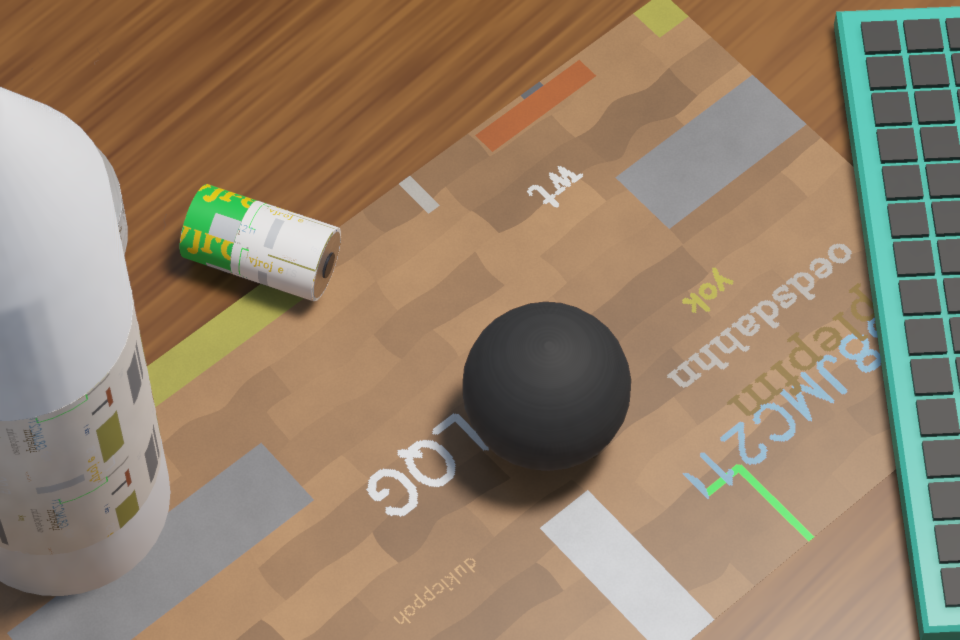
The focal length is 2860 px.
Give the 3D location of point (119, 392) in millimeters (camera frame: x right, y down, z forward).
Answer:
(-132, 27, 1048)

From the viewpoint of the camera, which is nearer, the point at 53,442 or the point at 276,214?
the point at 53,442

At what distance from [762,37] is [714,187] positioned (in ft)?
0.274

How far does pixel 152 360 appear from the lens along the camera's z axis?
1.207m

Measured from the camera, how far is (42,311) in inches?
37.86

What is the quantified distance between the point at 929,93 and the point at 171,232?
0.337 m

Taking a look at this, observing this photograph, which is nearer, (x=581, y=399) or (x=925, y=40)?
(x=581, y=399)

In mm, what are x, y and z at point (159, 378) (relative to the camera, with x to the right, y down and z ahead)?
(-135, 25, 1202)

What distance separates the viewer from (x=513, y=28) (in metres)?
1.291

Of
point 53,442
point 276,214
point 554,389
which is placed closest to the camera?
point 53,442

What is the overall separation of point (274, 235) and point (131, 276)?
71mm

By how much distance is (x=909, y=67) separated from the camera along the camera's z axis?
1.265 metres

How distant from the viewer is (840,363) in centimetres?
120.8

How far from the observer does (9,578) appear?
1.148 meters

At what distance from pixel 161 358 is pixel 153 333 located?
1.3 centimetres

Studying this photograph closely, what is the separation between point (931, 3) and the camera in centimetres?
129.9

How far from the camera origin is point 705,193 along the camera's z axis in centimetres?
124.8
